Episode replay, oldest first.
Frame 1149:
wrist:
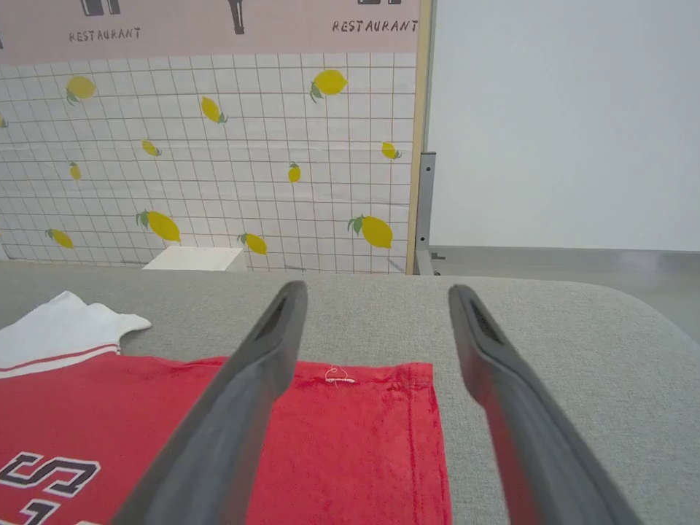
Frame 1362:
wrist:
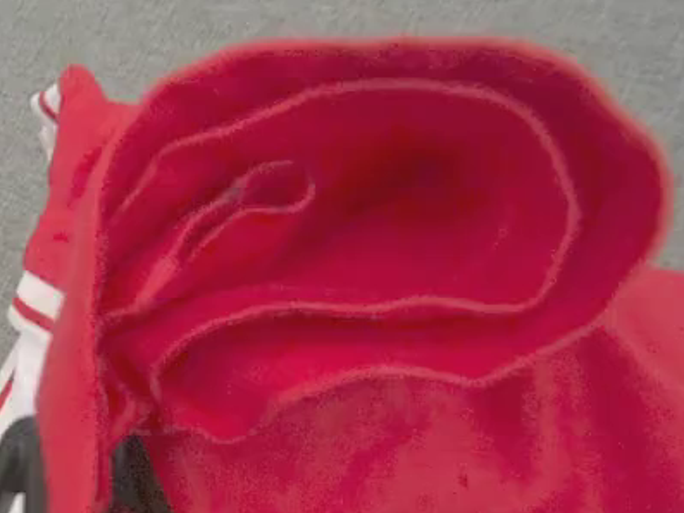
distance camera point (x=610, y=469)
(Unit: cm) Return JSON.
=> {"value_cm": 17.3}
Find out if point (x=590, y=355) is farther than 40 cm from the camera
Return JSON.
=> {"value": false}
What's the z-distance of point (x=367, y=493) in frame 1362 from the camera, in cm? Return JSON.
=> {"value_cm": 16.6}
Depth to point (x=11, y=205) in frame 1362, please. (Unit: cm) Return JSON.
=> {"value_cm": 24.7}
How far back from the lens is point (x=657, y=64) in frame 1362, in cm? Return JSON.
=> {"value_cm": 23.4}
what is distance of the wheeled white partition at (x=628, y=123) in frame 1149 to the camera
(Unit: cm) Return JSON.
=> {"value_cm": 87.8}
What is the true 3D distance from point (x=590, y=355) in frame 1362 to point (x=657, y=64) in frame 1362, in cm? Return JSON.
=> {"value_cm": 8.6}
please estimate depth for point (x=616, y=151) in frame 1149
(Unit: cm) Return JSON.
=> {"value_cm": 91.5}
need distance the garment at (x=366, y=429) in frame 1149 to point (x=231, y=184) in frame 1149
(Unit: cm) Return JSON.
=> {"value_cm": 80.5}
